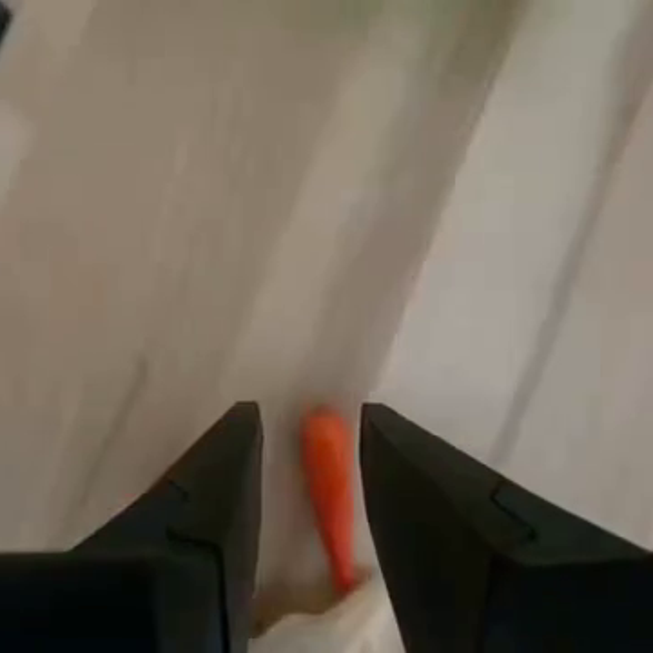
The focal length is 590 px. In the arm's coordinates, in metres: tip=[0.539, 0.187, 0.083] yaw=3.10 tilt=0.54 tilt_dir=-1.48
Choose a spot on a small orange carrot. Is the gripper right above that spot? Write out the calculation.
Small orange carrot: at (329, 488)
Going straight down, the gripper lands at: (308, 430)
Error right in the picture: about 0.006 m
Error up in the picture: about -0.018 m
Picture right, in the arm's axes = (cos(yaw), sin(yaw)) = (cos(3.10), sin(3.10)) = (-0.999, 0.042)
Picture up, in the arm's axes = (-sin(yaw), cos(yaw)) = (-0.042, -0.999)
Move = error right * picture right + error up * picture up = 0.006 * (-0.999, 0.042) + (-0.018) * (-0.042, -0.999) = (-0.005, 0.018) m
New position = tip + move = (0.539, 0.187) + (-0.005, 0.018) = (0.534, 0.205) m
Distance to move = sqrt((-0.005)^2 + 0.018^2) = 0.019 m
Lined up (within 0.02 m)? 0.019 < 0.02, so yes
